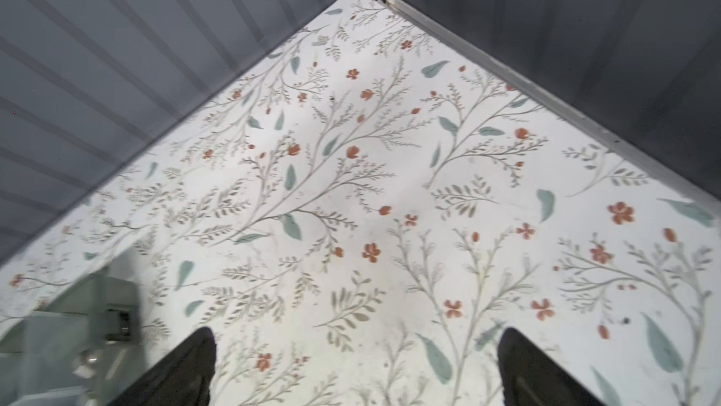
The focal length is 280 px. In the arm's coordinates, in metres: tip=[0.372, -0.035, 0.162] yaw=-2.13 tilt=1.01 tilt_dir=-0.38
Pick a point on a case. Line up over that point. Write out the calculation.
Case: pixel (54, 351)
Going straight down, the gripper lands at: (410, 348)
Error right in the picture ≈ -0.328 m
Error up in the picture ≈ 0.002 m
Picture right, in the arm's axes = (cos(yaw), sin(yaw)) = (cos(-2.13), sin(-2.13)) = (-0.531, -0.848)
Picture up, in the arm's axes = (-sin(yaw), cos(yaw)) = (0.848, -0.531)
Move = error right × picture right + error up × picture up = -0.328 × (-0.531, -0.848) + 0.002 × (0.848, -0.531) = (0.176, 0.277) m
Target = tip + move = (0.372, -0.035) + (0.176, 0.277) = (0.548, 0.242) m
Distance to move = √(0.176² + 0.277²) = 0.328 m
Lined up before moving (within 0.02 m)? 0.328 ≥ 0.02, so no
